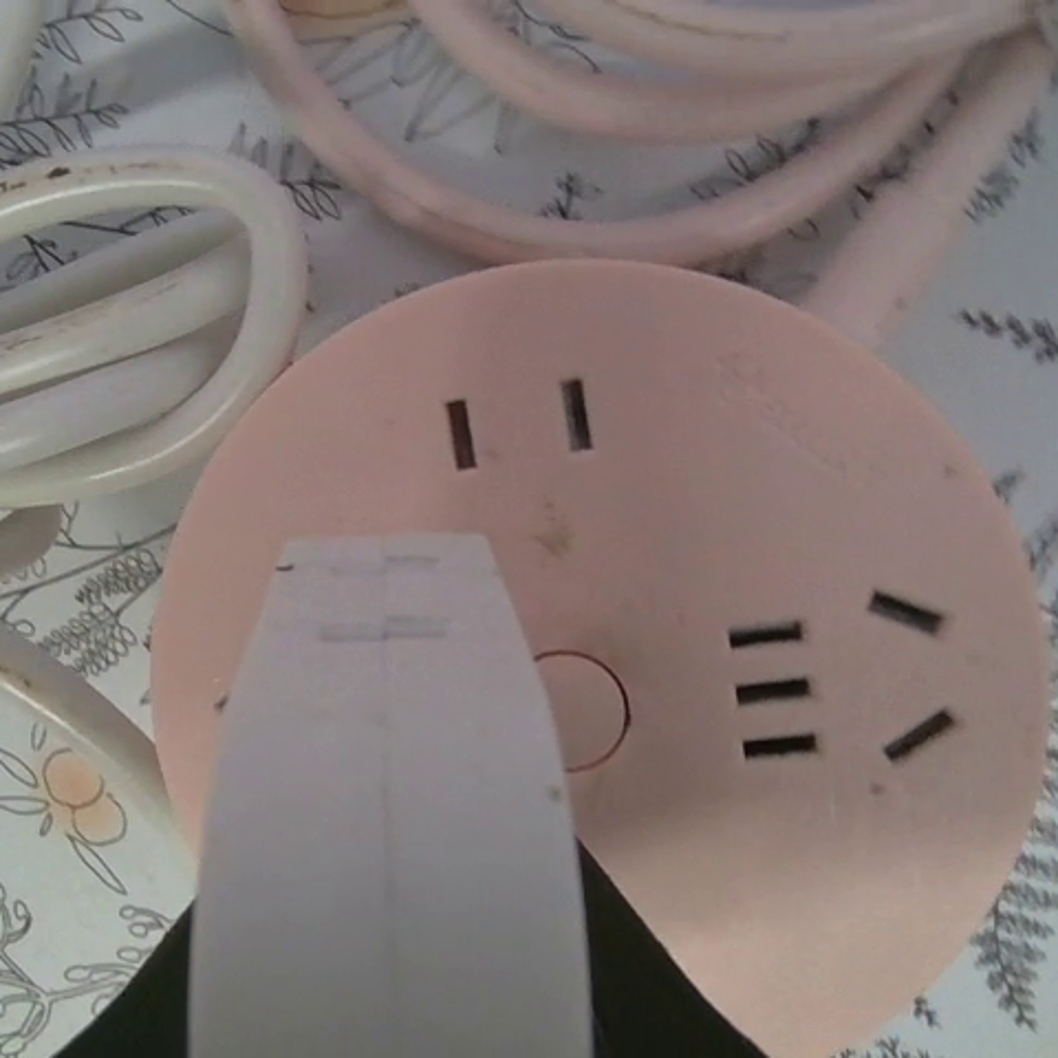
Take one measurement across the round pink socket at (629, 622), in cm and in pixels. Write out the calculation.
Physical size: about 9.6 cm
Edges: (209, 463), (1042, 779)
Size in pixels = sqrt((1042 - 209)^2 + (779 - 463)^2) = 891 px
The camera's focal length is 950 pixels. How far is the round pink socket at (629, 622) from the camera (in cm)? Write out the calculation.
Depth = focal length * physical size / size in pixels = 950 * 9.6 / 891 = 10.2 cm
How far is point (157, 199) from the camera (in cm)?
11.9
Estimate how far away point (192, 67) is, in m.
0.131
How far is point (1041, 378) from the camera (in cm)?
11.9
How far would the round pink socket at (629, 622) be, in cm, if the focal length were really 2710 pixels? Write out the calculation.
Depth = focal length * physical size / size in pixels = 2710 * 9.6 / 891 = 29.2 cm
